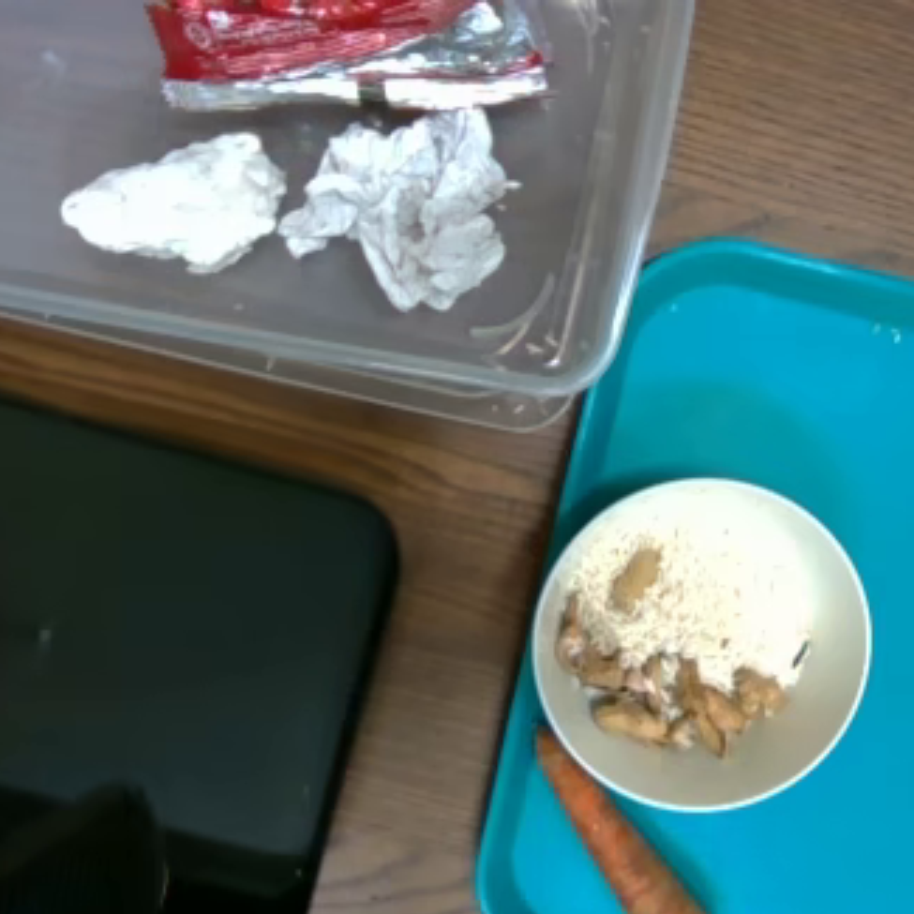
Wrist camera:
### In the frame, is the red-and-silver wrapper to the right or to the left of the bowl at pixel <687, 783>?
Left

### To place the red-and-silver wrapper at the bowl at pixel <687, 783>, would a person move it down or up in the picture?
Down

